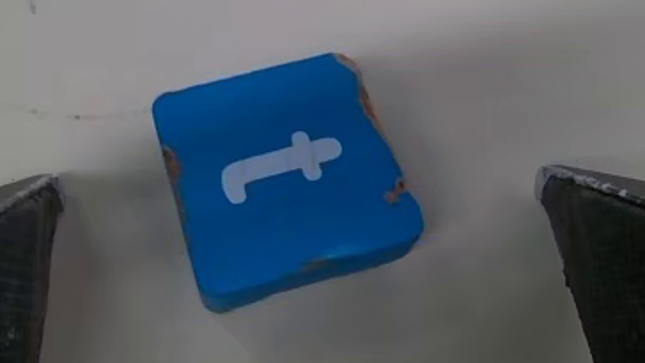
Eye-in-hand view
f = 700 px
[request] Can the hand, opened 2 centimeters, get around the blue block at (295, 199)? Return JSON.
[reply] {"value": false}
